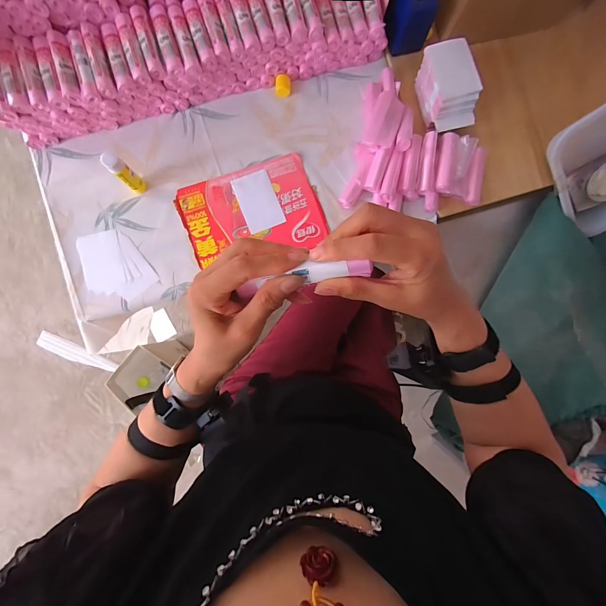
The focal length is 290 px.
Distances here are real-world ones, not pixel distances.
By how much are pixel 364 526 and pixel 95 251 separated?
0.667 m

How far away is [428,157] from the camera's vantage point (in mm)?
603

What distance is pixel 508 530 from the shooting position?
209 mm

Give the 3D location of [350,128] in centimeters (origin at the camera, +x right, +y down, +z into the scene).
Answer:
(10.5, -38.6, 64.7)

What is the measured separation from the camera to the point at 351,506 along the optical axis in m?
0.229

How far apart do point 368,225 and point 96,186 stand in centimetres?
62.6

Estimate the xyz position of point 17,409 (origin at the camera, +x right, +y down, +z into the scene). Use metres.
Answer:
(-1.065, 0.396, 1.089)

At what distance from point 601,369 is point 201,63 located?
966 mm

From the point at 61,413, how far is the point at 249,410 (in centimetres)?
108.0

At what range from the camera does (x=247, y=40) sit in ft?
1.769

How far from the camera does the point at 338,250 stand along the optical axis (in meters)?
0.216

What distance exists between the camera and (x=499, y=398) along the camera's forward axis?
29.7 cm

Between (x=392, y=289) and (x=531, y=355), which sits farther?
(x=531, y=355)

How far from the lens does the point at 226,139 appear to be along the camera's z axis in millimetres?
628

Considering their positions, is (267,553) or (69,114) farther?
(69,114)

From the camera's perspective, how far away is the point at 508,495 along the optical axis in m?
0.250

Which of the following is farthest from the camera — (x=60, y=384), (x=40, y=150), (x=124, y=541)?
(x=60, y=384)

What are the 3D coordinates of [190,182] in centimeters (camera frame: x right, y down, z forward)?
(-23.7, -25.3, 61.4)

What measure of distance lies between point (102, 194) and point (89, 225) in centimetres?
6.9

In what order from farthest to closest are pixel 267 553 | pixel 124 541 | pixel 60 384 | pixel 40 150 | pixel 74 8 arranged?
pixel 60 384
pixel 40 150
pixel 74 8
pixel 124 541
pixel 267 553

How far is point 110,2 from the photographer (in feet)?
1.667

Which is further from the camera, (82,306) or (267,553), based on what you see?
(82,306)

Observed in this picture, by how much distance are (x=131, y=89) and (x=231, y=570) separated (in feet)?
2.340
